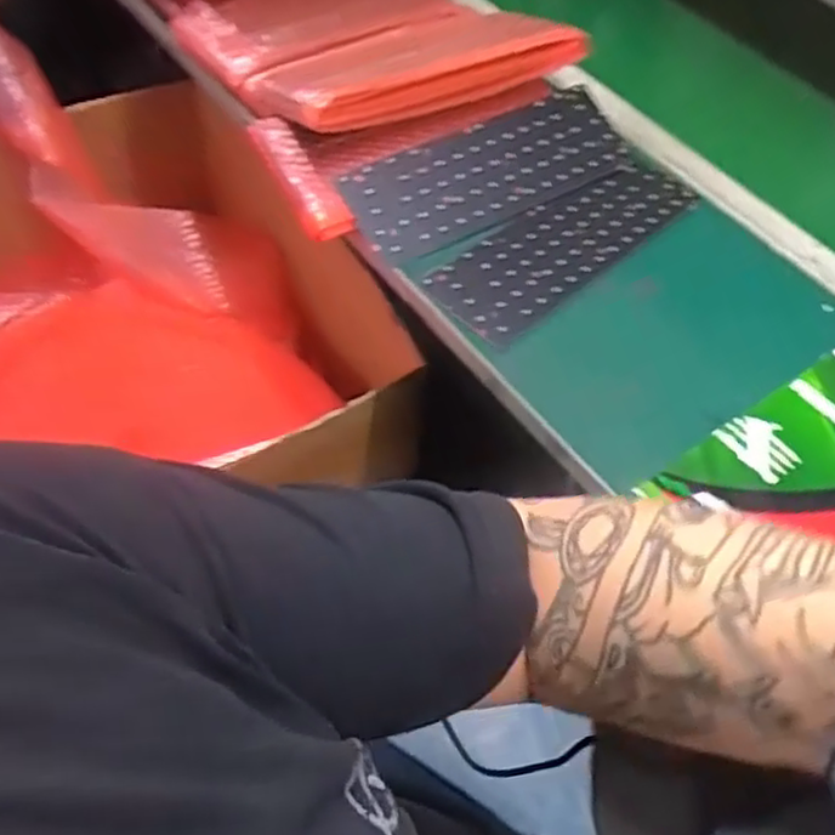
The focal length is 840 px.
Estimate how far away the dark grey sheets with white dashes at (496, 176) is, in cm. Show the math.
Edges: (357, 227), (606, 122)
Actual size ~ 24.3 cm
Size in pixels = sqrt((606 - 357)**2 + (227 - 122)**2) = 270 px
Depth = focal length * actual size / size in pixels = 840 * 24.3 / 270 = 75.6 cm
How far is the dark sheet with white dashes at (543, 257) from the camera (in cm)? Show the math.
Edges: (456, 320), (657, 169)
Actual size ~ 21.6 cm
Size in pixels = sqrt((657 - 456)**2 + (320 - 169)**2) = 251 px
Depth = focal length * actual size / size in pixels = 840 * 21.6 / 251 = 72.3 cm
